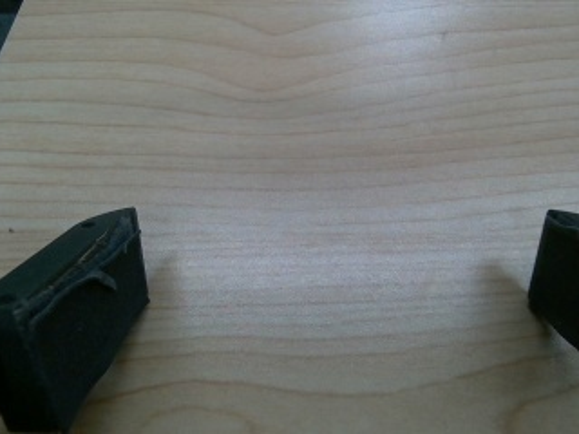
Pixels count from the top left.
Comparing the spot at pixel (496, 42) with the spot at pixel (346, 223), the object at greater depth is the spot at pixel (496, 42).
Of the two, the spot at pixel (531, 140) and the spot at pixel (230, 366), the one nearest the camera is the spot at pixel (230, 366).
Relative to the camera, the spot at pixel (37, 190) sits at a depth of 11.7 cm.
Relative to the camera, the spot at pixel (418, 234) sits at a depth of 10.8 cm.
Judging by eye, the spot at pixel (151, 172) is 12.0 cm from the camera.
The actual distance between the spot at pixel (230, 366) and the spot at pixel (496, 42) is close to 14.4 cm.
